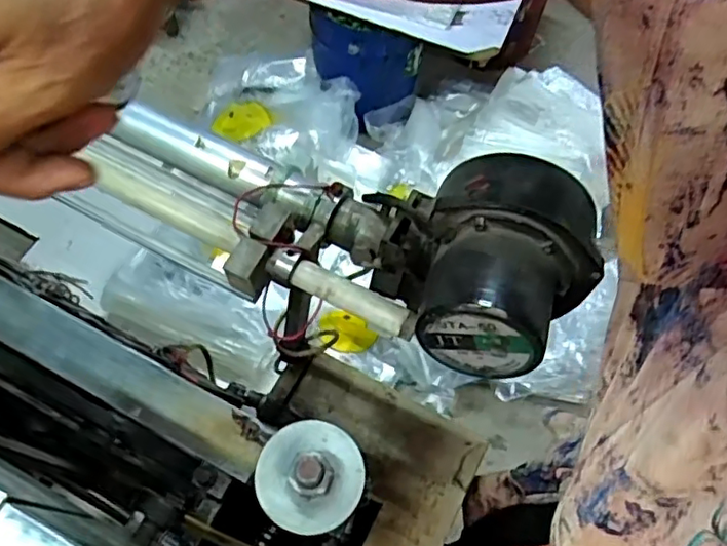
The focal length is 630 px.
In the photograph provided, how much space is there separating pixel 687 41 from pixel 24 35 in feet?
0.775

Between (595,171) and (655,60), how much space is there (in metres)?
1.362

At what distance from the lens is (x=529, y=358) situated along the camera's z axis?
1.205 ft

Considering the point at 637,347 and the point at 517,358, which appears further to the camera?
the point at 517,358

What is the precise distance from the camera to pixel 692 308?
10.00 inches

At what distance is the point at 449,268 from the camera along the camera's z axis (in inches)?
14.70

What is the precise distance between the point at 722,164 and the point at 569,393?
1.308 metres

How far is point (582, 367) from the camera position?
1426 millimetres

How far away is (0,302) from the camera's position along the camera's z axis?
35.2 centimetres

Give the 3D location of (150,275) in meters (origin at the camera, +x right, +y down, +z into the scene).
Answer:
(-0.478, 0.006, 1.419)

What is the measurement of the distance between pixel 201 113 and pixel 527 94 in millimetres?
1008

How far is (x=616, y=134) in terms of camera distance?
29.7 centimetres

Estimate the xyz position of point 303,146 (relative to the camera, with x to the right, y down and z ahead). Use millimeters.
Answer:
(-161, -339, 1693)

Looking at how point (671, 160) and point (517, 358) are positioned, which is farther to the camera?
point (517, 358)

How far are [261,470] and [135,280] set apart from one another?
1.223 metres

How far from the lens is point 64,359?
33.8cm

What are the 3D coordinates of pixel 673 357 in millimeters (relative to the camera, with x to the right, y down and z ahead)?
(127, 35, 261)

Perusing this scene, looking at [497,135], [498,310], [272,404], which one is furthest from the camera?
[497,135]

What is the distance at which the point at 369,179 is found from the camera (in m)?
1.784

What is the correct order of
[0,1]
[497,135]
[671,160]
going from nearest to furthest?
[0,1] < [671,160] < [497,135]

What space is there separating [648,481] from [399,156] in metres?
1.518

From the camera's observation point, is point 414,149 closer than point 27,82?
No

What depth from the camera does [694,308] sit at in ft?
0.831
